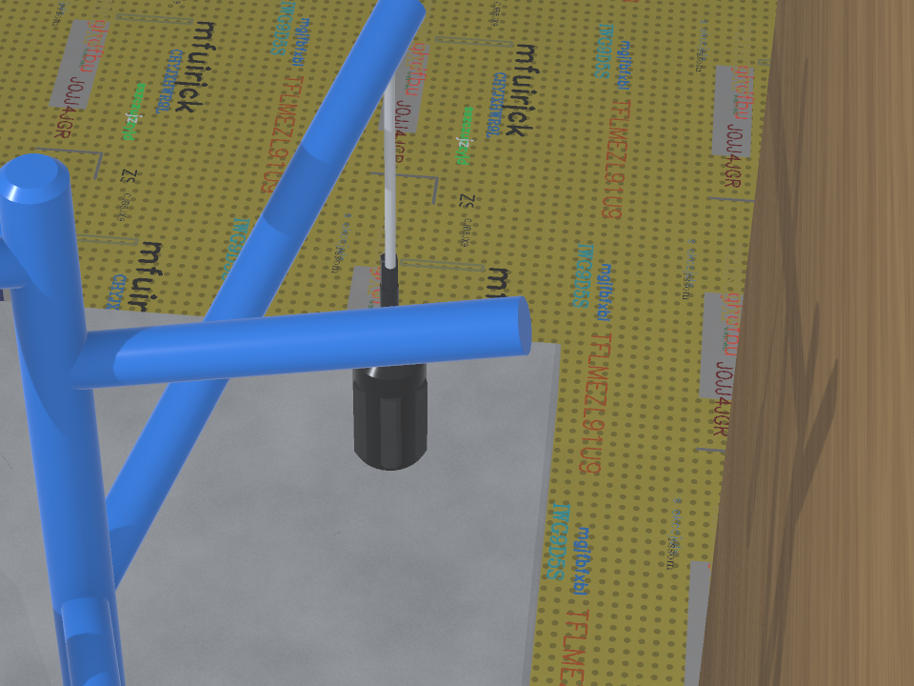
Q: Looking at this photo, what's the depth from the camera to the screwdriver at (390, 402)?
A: Around 769 mm.
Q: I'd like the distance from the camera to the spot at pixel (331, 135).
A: Around 671 mm.
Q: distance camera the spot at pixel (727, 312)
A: Around 2428 mm.
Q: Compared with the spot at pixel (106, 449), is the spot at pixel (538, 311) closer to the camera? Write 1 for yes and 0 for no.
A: 0
